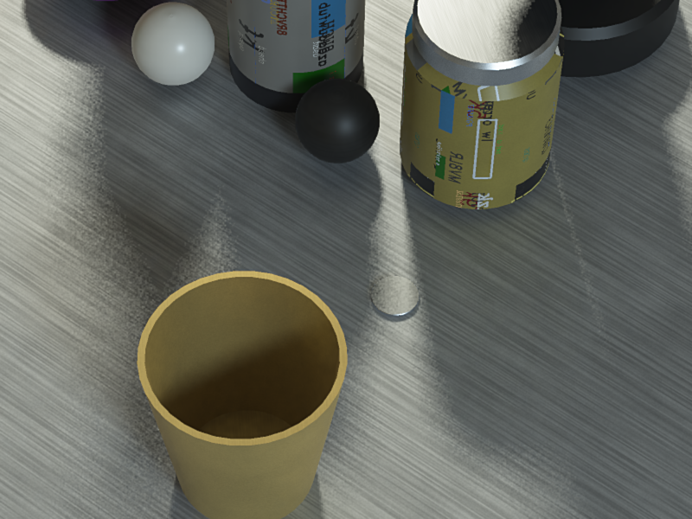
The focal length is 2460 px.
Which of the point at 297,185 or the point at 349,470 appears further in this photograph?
the point at 297,185

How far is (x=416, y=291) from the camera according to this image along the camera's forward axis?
1.12m

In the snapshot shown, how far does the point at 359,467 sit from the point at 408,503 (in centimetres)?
2.8

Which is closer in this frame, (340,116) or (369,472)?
(369,472)

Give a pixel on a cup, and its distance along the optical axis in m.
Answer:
[243,387], 1.066 m

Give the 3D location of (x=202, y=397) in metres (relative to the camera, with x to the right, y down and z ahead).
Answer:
(-0.062, 0.059, 1.060)

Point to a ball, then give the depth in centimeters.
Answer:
(337, 120), 113.2 centimeters

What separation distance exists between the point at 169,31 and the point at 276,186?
3.51 inches

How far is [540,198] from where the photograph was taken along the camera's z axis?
1.15 m

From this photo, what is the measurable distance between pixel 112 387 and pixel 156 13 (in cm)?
19.0

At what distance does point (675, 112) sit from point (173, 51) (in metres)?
0.24

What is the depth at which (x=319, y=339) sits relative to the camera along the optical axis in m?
1.02

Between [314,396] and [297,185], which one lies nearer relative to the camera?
[314,396]

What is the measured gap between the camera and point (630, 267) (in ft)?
3.71

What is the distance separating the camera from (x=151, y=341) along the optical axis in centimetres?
100.4

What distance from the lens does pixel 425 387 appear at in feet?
3.58

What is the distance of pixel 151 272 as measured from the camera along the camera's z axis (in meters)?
1.12

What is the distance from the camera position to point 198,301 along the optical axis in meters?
1.02

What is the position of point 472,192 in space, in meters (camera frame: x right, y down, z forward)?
(0.058, -0.031, 1.130)
